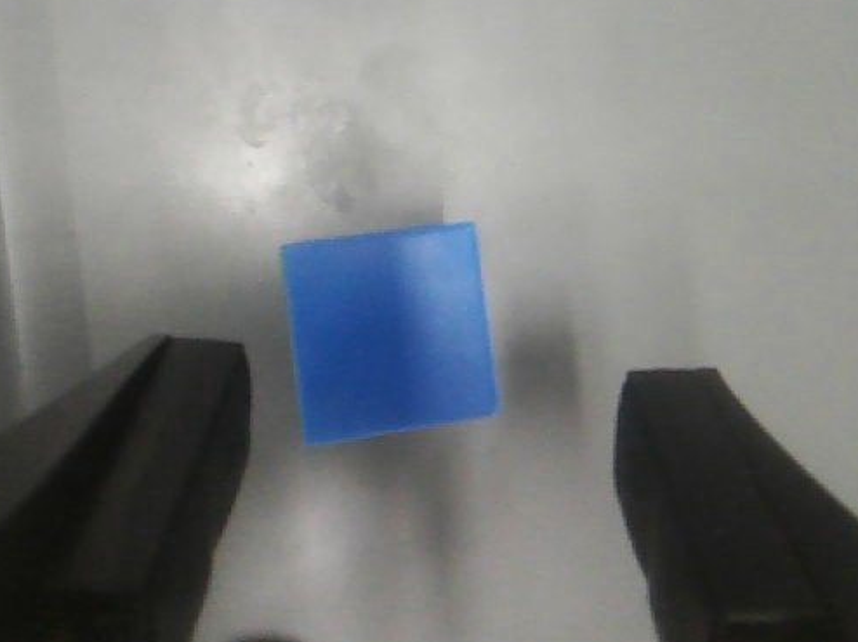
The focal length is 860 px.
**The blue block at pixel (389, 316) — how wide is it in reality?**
Looks like 0.034 metres.

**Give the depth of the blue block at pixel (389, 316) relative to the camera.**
Close to 0.150 metres.

